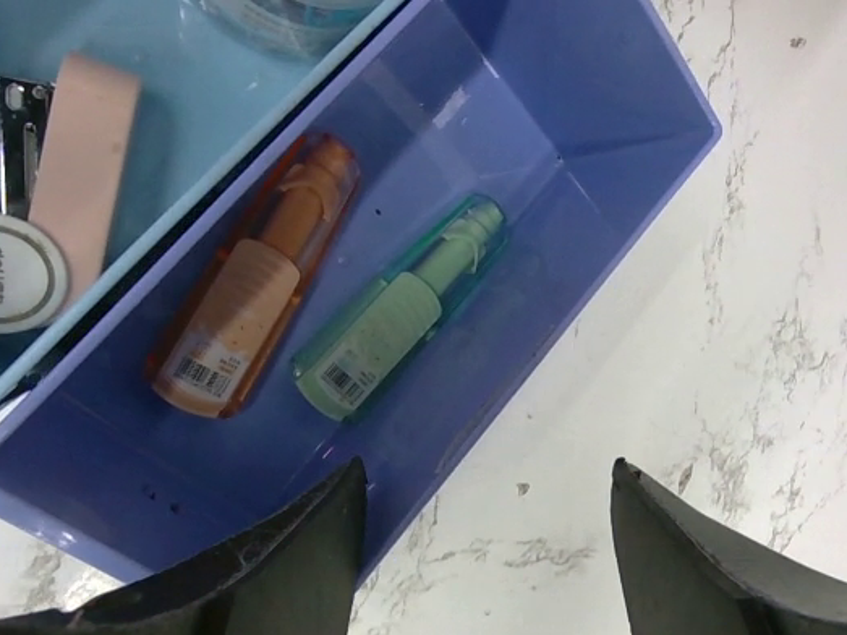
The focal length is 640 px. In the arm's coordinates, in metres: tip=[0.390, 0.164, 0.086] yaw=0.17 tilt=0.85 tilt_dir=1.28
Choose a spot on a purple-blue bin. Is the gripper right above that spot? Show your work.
Purple-blue bin: at (564, 109)
Spot straight below the gripper: (391, 428)
Offset right in the image ≈ 0.051 m
Offset up in the image ≈ 0.102 m
Image right, in the arm's axes = (cos(yaw), sin(yaw)) = (cos(0.17), sin(0.17)) = (0.986, 0.169)
Image up, in the arm's axes = (-sin(yaw), cos(yaw)) = (-0.169, 0.986)
Move = offset right · image right + offset up · image up = 0.051 · (0.986, 0.169) + 0.102 · (-0.169, 0.986) = (0.033, 0.109) m
New position = tip + move = (0.390, 0.164) + (0.033, 0.109) = (0.423, 0.273) m
Length of the move = √(0.033² + 0.109²) = 0.114 m
Lined up (within 0.02 m)? 0.114 ≥ 0.02, so no
